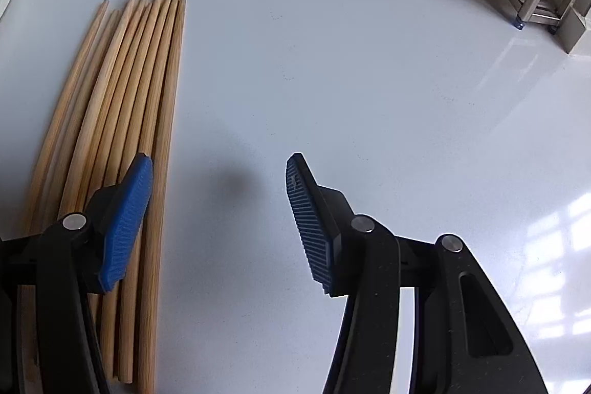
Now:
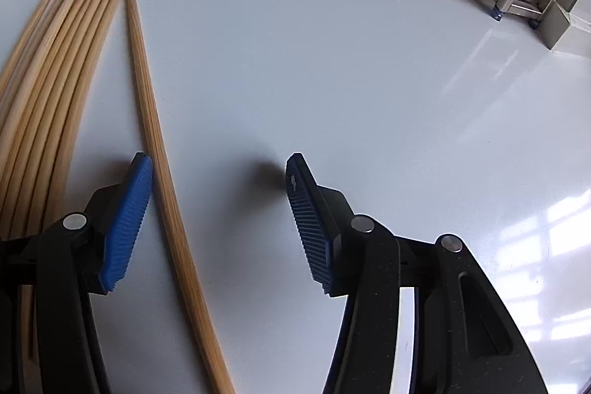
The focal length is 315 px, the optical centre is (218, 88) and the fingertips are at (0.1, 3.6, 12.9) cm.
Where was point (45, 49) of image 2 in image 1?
[107, 73]
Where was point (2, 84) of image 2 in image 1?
[62, 108]
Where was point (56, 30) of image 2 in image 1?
[115, 54]
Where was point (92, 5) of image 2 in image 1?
[147, 29]
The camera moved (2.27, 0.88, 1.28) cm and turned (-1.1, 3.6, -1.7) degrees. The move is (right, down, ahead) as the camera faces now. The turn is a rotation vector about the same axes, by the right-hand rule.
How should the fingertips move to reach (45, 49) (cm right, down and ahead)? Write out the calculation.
In image 1: (107, 73)
Lens distortion: too large to triangulate
Estimated depth ≈ 16.1 cm
Right of the camera ≈ -10.0 cm
Down from the camera ≈ -2.2 cm
Offset = (right, down, depth) - fingertips = (-10.0, -2.2, 16.1) - (0.1, 3.6, 12.9) = (-10.1, -5.8, 3.2) cm
Between the fingers? no
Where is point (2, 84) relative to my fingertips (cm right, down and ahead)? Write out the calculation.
In image 1: (62, 108)
Lens distortion: too large to triangulate
Estimated depth ≈ 15.3 cm
Right of the camera ≈ -12.7 cm
Down from the camera ≈ -0.2 cm
Offset = (right, down, depth) - fingertips = (-12.7, -0.2, 15.3) - (0.1, 3.6, 12.9) = (-12.8, -3.8, 2.4) cm
Between the fingers? no
